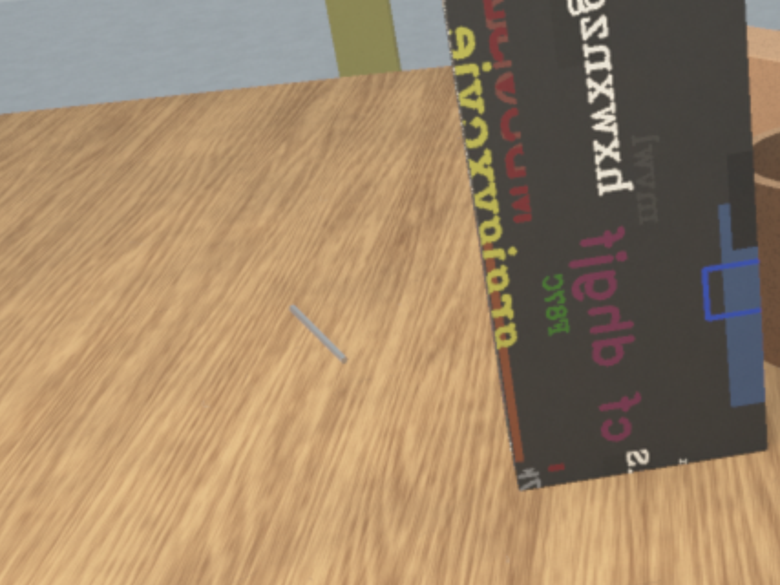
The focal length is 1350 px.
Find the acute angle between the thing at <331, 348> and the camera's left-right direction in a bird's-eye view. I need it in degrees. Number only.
67
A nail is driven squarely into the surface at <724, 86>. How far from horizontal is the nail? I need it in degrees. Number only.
0
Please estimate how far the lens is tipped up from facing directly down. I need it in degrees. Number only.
66
